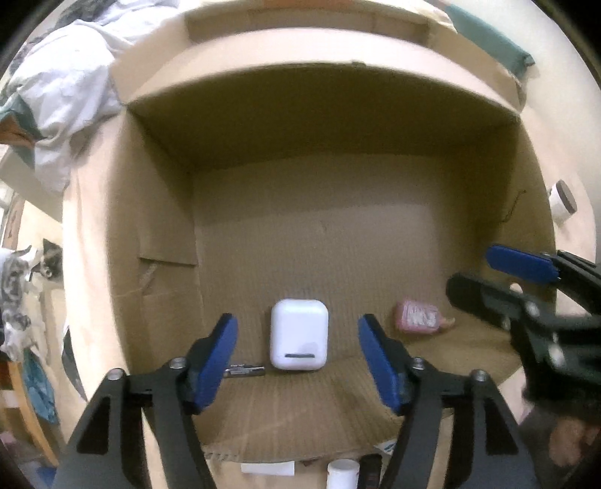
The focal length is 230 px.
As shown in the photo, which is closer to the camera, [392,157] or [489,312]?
[489,312]

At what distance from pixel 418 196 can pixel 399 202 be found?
2.3 cm

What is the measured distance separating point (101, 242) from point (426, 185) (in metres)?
0.245

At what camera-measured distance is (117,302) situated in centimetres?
7.5

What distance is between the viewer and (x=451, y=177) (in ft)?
0.631

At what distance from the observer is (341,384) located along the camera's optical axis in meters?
0.137

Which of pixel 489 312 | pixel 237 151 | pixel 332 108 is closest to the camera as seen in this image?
pixel 489 312

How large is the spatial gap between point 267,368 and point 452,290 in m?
0.141

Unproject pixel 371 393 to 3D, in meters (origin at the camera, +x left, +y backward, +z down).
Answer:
(-0.045, -0.120, 0.085)

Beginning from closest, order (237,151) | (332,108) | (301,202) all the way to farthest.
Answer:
(332,108)
(237,151)
(301,202)

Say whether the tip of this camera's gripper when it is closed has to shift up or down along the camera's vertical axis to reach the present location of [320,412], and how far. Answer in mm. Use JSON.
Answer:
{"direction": "down", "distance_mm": 53}

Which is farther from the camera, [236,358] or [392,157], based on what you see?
[392,157]

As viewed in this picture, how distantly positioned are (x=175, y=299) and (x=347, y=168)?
16.8cm

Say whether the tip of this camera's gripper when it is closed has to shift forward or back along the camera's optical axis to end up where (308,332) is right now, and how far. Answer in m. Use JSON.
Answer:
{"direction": "forward", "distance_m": 0.028}

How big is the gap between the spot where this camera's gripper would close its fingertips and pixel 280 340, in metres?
0.038

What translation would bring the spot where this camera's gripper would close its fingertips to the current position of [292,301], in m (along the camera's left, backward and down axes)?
(0.004, -0.035, -0.002)

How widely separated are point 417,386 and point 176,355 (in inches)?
4.96

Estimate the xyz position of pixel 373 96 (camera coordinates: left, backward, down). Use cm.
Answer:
(-4.5, -10.8, -9.4)

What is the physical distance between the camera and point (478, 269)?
18.5 cm

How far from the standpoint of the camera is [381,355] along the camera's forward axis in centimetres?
8.1

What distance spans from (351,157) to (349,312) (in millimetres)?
132

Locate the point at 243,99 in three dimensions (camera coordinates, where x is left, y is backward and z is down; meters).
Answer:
(0.029, -0.102, -0.084)

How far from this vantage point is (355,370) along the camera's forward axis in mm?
153

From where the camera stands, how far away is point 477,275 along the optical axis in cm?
18.4

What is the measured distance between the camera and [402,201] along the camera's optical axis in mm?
188

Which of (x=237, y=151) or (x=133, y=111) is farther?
(x=237, y=151)

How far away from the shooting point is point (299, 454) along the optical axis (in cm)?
7.6
